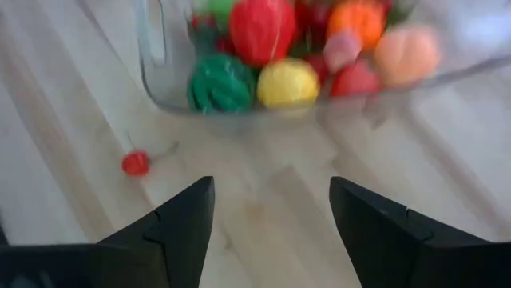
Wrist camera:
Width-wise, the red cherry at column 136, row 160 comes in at 25 mm.
